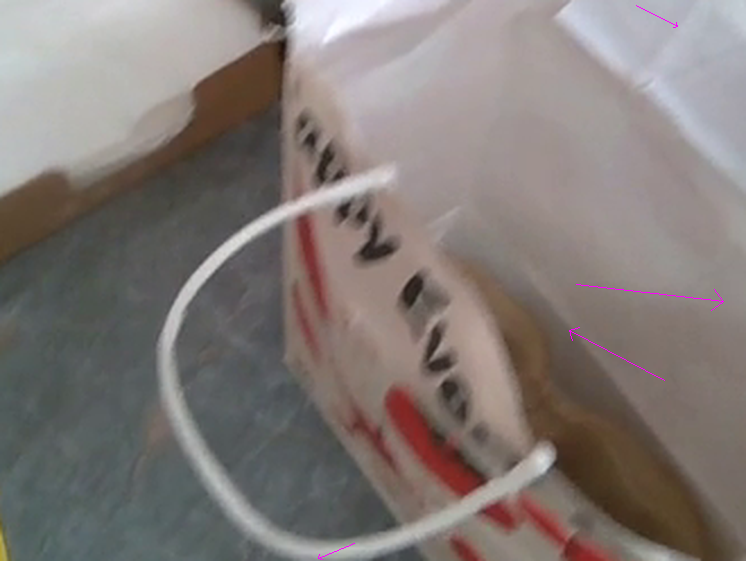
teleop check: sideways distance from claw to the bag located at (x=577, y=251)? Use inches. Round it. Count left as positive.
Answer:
-3
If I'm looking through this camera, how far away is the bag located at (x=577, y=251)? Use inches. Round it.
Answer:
16
